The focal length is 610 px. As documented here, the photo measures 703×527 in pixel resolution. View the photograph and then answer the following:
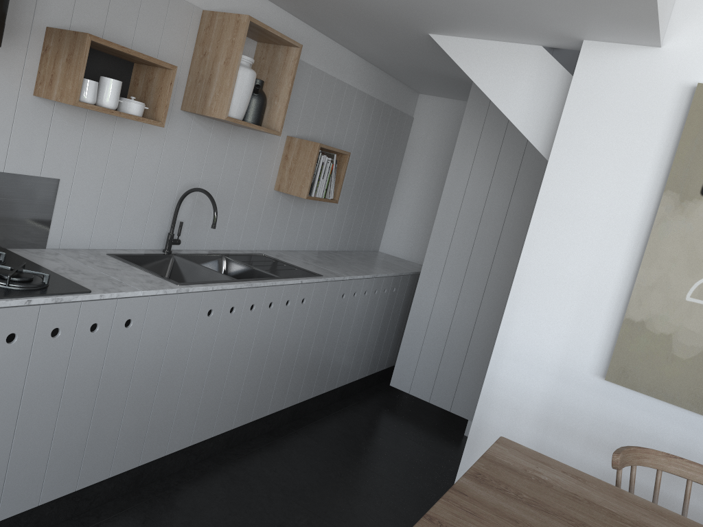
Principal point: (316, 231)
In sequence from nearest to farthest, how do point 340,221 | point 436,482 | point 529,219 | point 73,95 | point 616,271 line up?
1. point 73,95
2. point 616,271
3. point 436,482
4. point 529,219
5. point 340,221

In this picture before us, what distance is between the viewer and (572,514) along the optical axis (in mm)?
1348

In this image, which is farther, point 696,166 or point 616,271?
point 616,271

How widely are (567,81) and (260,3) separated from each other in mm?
1608

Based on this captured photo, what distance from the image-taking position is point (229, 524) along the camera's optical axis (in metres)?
2.47

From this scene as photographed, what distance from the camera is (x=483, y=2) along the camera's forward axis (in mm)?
2441

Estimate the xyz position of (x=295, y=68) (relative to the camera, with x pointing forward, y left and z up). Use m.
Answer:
(3.15, 0.11, 0.84)

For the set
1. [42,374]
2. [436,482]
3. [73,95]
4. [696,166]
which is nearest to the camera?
[42,374]

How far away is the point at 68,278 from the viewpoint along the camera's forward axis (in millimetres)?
2180

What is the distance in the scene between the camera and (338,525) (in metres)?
2.65

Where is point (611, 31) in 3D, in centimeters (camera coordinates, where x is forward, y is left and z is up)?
(240, -117, 79)

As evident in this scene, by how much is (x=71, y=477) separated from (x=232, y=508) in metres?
0.72

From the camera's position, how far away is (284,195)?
153 inches

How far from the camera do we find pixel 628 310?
243 cm

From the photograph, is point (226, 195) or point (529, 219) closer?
point (226, 195)

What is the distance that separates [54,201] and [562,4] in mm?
2127

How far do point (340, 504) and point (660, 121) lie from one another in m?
2.16

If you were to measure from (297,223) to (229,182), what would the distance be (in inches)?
32.4

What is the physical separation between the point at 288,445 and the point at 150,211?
1455mm

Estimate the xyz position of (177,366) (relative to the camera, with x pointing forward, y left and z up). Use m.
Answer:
(2.54, 0.58, -0.57)

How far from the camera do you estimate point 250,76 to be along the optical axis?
9.53 feet

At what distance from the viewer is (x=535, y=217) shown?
8.79 feet

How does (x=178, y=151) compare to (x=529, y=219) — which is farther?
(x=529, y=219)
